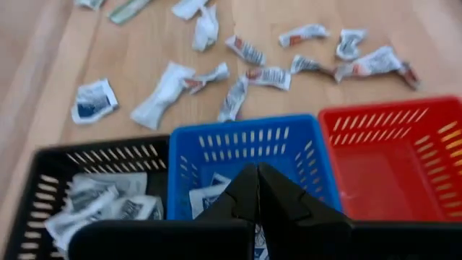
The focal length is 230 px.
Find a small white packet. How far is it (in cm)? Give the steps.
Position in the image: (312, 31)
Edge pixels: (279, 40), (325, 28)
Size in the image = √((325 − 279)² + (40 − 28)²) = 48 px
Actual size ≈ 6.0 cm
Depth = focal length × actual size / size in the image = 230 × 6.0 / 48 = 28.8 cm
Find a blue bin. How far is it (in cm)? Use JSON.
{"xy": [279, 141], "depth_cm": 19.9}
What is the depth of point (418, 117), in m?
0.19
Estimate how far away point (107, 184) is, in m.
0.20
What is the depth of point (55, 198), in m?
0.19
